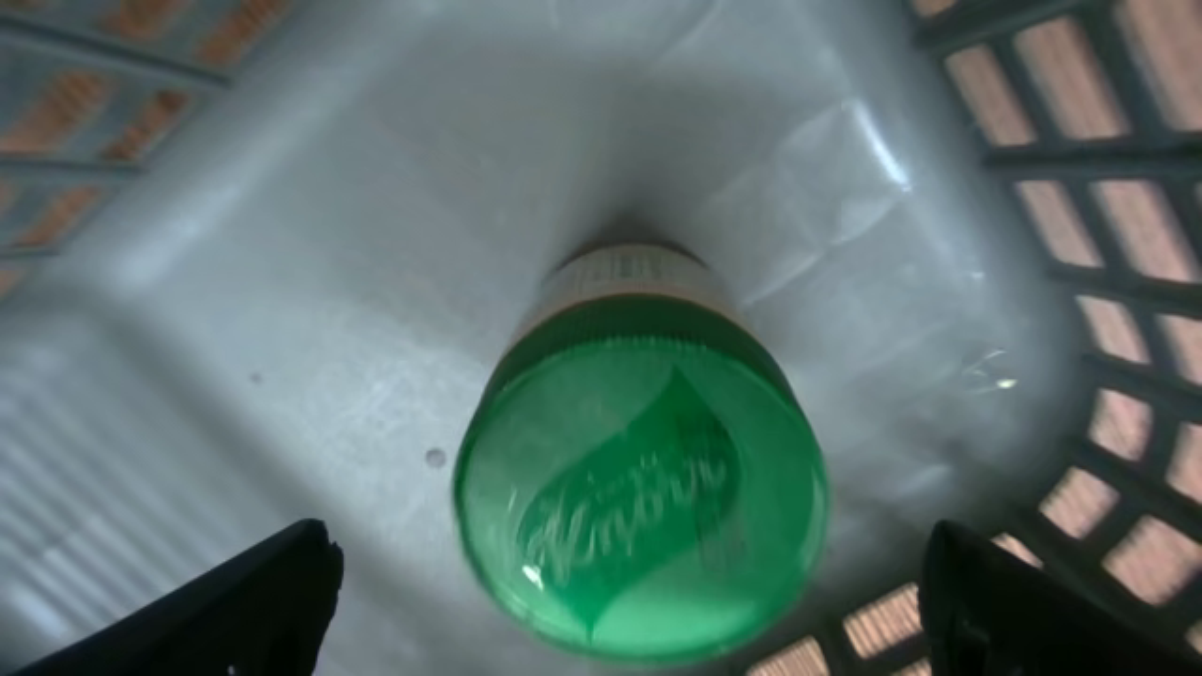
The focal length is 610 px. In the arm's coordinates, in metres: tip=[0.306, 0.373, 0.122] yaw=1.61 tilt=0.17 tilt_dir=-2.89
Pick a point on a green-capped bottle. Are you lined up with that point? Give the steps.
Green-capped bottle: pixel (641, 477)
Going straight down, the gripper lands at: (598, 538)
Error right in the picture ≈ 0.007 m
Error up in the picture ≈ 0.011 m
Picture right, in the arm's axes = (cos(yaw), sin(yaw)) = (cos(1.61), sin(1.61)) = (-0.039, 0.999)
Picture up, in the arm's axes = (-sin(yaw), cos(yaw)) = (-0.999, -0.039)
Move = error right × picture right + error up × picture up = 0.007 × (-0.039, 0.999) + 0.011 × (-0.999, -0.039) = (-0.011, 0.007) m
Target = tip + move = (0.306, 0.373) + (-0.011, 0.007) = (0.295, 0.380) m
Length of the move = √((-0.011)² + 0.007²) = 0.013 m
Lined up (within 0.02 m)? 0.013 < 0.02, so yes
